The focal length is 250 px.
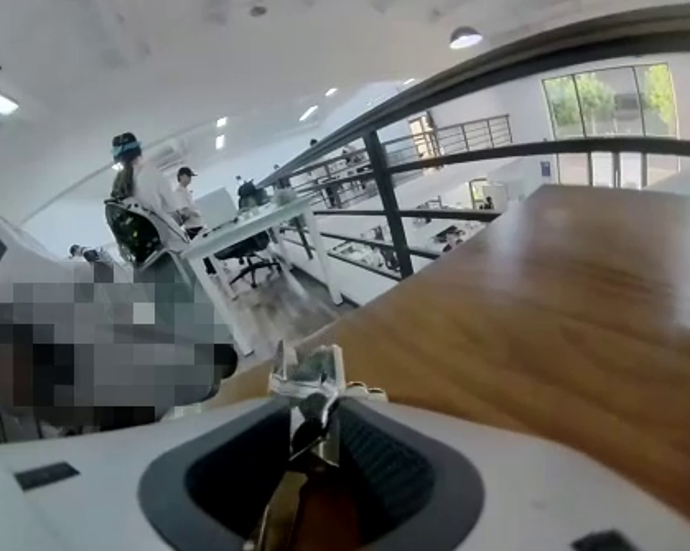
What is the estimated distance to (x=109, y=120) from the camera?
84.40 inches

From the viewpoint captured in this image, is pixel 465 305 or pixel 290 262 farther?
pixel 290 262

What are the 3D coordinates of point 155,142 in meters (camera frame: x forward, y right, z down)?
(2.602, -2.583, -1.889)

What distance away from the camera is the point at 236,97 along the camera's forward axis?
2.93 m

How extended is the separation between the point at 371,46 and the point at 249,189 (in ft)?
11.78

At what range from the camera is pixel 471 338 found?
168mm

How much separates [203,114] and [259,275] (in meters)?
2.49

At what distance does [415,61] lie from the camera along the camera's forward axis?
13.124ft

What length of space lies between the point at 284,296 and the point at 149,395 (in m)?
2.14

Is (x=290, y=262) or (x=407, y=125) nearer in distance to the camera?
(x=290, y=262)

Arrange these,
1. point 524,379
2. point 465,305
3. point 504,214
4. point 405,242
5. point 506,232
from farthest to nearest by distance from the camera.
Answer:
point 405,242 → point 504,214 → point 506,232 → point 465,305 → point 524,379

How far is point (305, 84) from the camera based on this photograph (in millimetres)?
3330

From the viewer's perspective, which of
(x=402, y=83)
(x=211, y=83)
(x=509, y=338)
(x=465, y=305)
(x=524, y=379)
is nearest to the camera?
(x=524, y=379)

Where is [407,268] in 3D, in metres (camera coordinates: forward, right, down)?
(1.169, 0.297, -0.031)

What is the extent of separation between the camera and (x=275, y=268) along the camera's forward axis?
9.769 feet

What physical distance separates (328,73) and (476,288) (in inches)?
183.07

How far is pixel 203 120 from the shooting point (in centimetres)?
283.1

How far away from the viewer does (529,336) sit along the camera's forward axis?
0.15 meters

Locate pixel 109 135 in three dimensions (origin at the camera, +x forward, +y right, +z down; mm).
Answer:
(2220, -3161, -1961)

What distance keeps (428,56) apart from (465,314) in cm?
620.0

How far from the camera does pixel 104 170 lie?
235.8 centimetres

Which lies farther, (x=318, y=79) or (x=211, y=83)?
(x=318, y=79)

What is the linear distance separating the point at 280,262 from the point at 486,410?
295.6 centimetres
